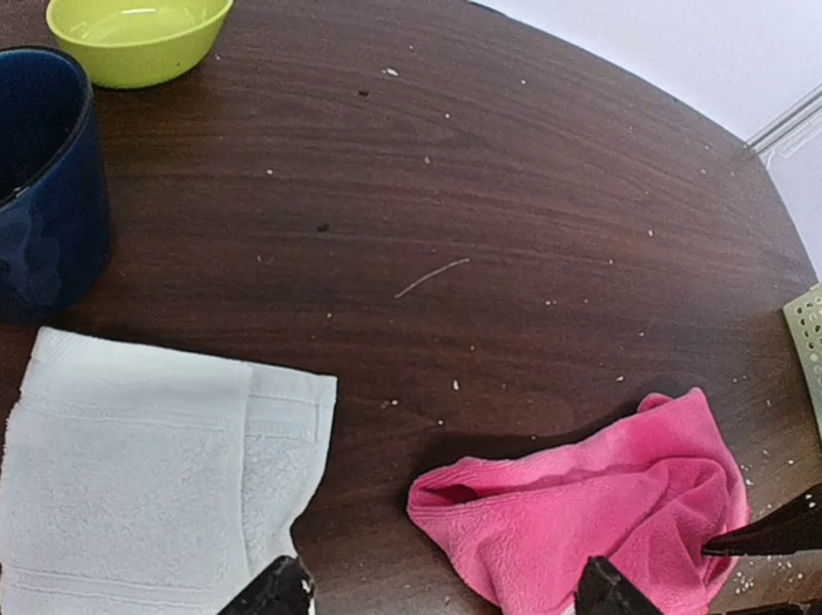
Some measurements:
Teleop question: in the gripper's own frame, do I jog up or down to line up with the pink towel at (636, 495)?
Down
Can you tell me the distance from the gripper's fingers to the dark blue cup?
Approx. 0.16 m
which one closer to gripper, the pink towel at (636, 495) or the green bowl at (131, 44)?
The pink towel
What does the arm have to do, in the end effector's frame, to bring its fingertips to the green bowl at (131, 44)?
Left: 0.15 m, up: 0.16 m, forward: 0.14 m
